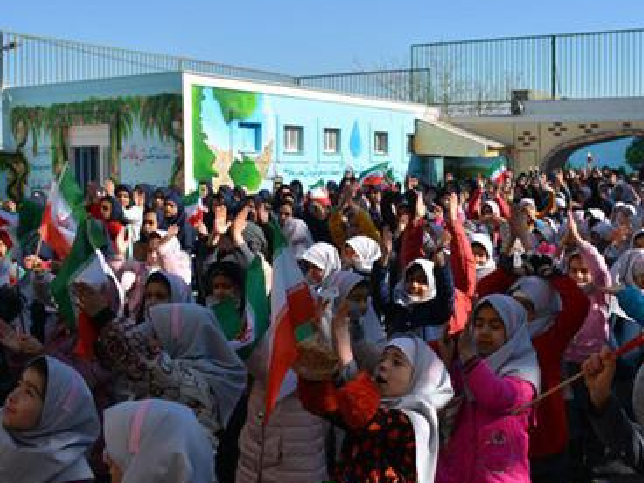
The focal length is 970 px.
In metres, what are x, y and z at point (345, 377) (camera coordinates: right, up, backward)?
(0.08, -0.46, -3.34)

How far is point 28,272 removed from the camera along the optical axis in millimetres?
6983

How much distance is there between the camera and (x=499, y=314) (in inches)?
150

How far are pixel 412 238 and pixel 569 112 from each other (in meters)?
24.5

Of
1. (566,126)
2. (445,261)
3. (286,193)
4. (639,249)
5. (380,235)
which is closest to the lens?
(445,261)

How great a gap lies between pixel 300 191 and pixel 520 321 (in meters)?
11.2

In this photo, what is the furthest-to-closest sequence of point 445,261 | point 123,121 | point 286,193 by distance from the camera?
point 123,121 → point 286,193 → point 445,261

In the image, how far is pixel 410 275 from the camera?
521cm

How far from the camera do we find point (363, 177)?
14.5 meters

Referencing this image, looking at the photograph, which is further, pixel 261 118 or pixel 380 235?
pixel 261 118

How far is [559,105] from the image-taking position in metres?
29.3

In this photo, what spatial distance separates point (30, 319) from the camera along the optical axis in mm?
6299

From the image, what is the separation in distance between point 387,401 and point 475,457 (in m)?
0.51

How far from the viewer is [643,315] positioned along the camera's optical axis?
14.0 ft

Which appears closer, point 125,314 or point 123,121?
point 125,314

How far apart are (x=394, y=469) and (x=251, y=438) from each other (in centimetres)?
71

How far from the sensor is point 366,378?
3.28 meters

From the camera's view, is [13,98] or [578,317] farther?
[13,98]

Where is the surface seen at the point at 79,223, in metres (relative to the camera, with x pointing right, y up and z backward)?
(-1.42, 0.11, -5.82)

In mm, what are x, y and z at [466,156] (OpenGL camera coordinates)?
(4334, 2548, -28780)

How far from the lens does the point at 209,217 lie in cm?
1190

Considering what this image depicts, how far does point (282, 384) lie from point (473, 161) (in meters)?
25.8

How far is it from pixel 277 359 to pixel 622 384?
8.49ft
